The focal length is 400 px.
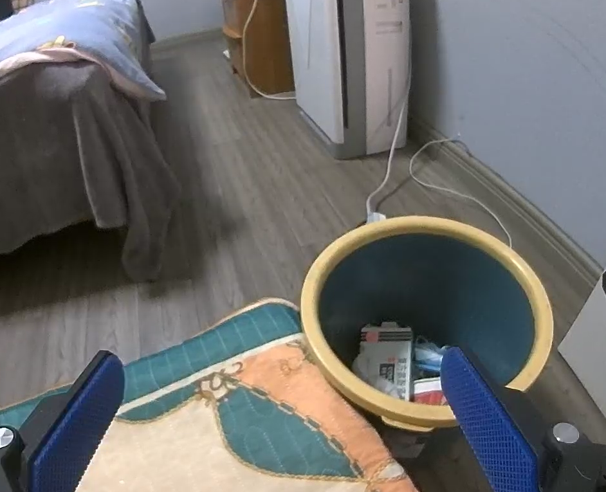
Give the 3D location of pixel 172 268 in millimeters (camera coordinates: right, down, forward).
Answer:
(-279, 49, 819)

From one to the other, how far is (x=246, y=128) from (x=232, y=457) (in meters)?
1.195

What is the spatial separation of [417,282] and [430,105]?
74.4 centimetres

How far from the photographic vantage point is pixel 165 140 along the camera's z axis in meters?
1.324

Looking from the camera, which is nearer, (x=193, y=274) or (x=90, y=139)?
(x=90, y=139)

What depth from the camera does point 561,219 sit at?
703 millimetres

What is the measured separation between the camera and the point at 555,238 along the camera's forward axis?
2.368 ft

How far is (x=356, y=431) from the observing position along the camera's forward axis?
0.304 metres

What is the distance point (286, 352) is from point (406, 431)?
0.135 m

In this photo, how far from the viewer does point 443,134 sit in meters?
1.040

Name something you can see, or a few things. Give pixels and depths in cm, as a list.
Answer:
- patterned cushion (219, 466): 29.0 cm

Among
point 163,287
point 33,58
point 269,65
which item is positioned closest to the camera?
point 33,58

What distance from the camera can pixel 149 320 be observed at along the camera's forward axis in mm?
713

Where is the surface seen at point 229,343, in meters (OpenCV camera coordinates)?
(-0.070, 0.094, 0.373)

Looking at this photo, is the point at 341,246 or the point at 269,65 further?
the point at 269,65

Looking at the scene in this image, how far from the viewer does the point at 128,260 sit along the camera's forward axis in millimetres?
778

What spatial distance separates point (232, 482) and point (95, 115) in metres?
0.626

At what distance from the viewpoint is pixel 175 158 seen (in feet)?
3.961
